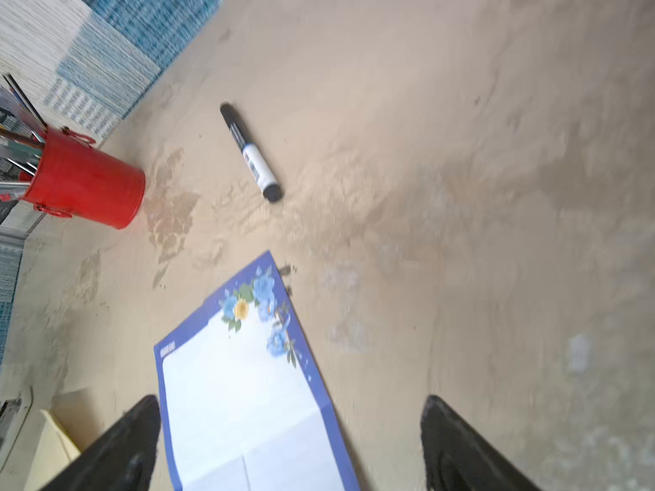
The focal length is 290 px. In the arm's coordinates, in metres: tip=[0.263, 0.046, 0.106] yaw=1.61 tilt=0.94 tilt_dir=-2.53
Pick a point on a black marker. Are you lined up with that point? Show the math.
Black marker: at (266, 181)
Where the gripper would land if it went straight down: (395, 382)
Gap right in the picture ≈ -0.094 m
Gap up in the picture ≈ 0.151 m
Picture right, in the arm's axes = (cos(yaw), sin(yaw)) = (cos(1.61), sin(1.61)) = (-0.039, 0.999)
Picture up, in the arm's axes = (-sin(yaw), cos(yaw)) = (-0.999, -0.039)
Move = gap right × picture right + gap up × picture up = -0.094 × (-0.039, 0.999) + 0.151 × (-0.999, -0.039) = (-0.147, -0.100) m
Target = tip + move = (0.263, 0.046) + (-0.147, -0.100) = (0.116, -0.054) m
Length of the move = √((-0.147)² + (-0.100)²) = 0.178 m
Lined up (within 0.02 m)? 0.178 ≥ 0.02, so no
